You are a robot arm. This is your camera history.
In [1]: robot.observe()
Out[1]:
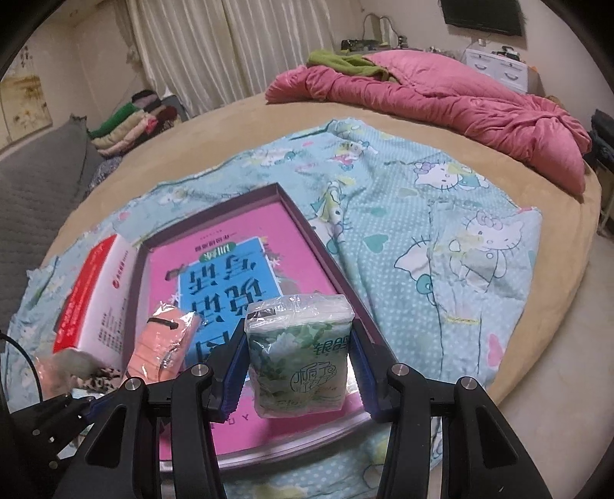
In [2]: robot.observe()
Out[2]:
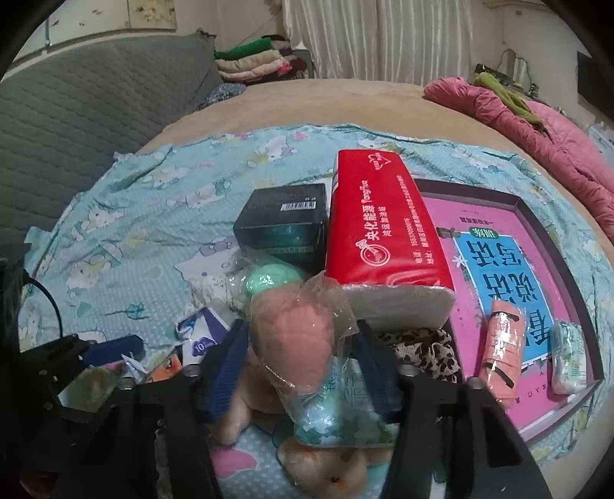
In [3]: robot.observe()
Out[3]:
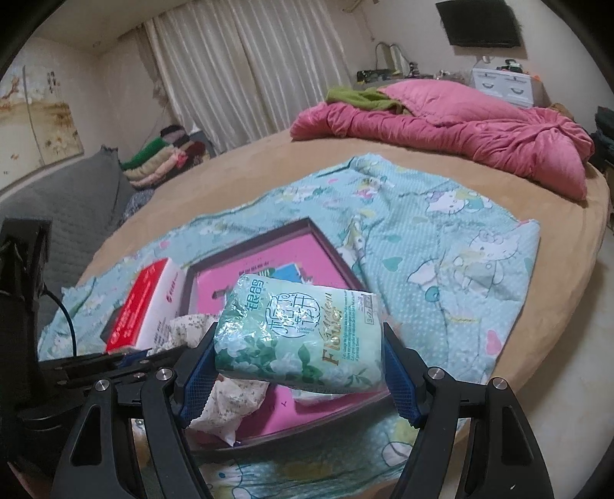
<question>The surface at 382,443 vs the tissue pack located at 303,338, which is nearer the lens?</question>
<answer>The tissue pack located at 303,338.</answer>
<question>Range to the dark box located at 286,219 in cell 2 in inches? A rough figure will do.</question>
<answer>About 7 in.</answer>
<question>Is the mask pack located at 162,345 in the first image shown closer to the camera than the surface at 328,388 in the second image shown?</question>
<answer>Nope.</answer>
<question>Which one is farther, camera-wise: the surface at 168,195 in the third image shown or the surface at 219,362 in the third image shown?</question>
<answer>The surface at 168,195 in the third image shown.</answer>
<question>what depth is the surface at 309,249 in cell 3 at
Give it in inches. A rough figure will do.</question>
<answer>About 14 in.</answer>
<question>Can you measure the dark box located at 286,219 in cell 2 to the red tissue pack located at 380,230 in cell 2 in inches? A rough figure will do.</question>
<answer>About 3 in.</answer>
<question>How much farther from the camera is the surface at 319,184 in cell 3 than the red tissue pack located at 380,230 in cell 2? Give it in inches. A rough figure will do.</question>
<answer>17 in.</answer>
